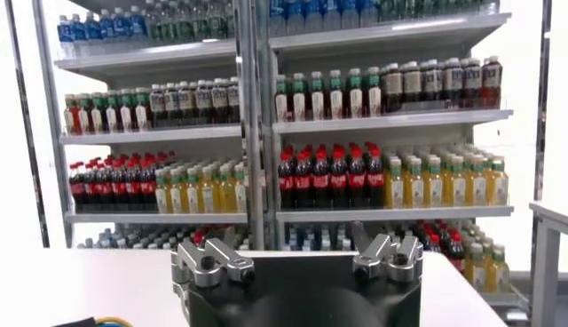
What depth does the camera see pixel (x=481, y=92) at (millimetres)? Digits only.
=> 1084
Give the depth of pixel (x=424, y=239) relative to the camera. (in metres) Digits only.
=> 1.155
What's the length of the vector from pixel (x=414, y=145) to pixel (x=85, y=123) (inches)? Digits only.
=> 60.1
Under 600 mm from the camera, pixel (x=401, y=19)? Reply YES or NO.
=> NO
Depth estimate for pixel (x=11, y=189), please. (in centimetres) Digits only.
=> 215.3
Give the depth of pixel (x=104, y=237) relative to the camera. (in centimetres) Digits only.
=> 143.9
